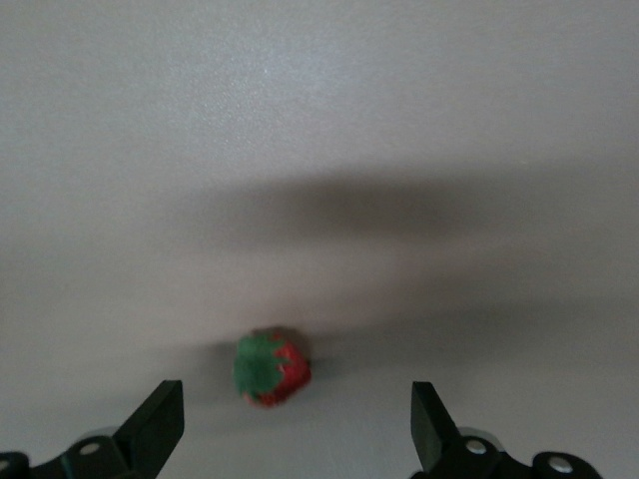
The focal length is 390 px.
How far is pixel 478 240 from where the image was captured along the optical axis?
6.56 inches

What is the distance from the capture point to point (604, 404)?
184mm

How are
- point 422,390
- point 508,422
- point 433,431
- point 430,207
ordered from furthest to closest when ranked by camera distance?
point 508,422 > point 430,207 > point 422,390 > point 433,431

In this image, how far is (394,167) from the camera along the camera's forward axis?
0.526ft

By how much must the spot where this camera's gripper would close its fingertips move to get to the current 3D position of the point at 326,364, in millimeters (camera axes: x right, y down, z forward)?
(12, -4, 20)

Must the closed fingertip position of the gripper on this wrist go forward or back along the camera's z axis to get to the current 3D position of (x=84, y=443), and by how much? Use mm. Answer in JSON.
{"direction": "back", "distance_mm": 61}

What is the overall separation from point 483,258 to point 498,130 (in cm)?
5.4

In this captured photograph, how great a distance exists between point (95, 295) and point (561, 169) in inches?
8.40

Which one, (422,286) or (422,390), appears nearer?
(422,390)

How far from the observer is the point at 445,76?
151 millimetres

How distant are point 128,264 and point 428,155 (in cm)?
14.1

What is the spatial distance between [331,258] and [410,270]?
3.5 centimetres

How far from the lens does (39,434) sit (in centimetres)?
20.1

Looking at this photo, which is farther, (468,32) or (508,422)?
(508,422)

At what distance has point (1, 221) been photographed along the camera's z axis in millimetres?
173

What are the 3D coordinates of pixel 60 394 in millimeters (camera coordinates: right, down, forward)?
(-133, 77, 195)

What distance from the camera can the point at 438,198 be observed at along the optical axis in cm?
16.3

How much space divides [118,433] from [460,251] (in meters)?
0.143

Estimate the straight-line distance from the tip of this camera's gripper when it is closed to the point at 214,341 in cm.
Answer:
4.8

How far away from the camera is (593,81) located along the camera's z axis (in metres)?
0.149

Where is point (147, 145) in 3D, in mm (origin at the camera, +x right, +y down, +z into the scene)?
(-74, -42, 162)

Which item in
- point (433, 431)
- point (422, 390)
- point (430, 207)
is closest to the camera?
point (433, 431)

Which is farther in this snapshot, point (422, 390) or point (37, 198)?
point (37, 198)

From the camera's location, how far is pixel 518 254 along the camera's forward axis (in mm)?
167

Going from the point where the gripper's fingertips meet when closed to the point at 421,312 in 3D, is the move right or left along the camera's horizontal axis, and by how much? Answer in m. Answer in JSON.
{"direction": "right", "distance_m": 0.055}

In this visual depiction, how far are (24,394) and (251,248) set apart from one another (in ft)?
0.471

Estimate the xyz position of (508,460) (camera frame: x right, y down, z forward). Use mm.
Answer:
(50, 58, 103)
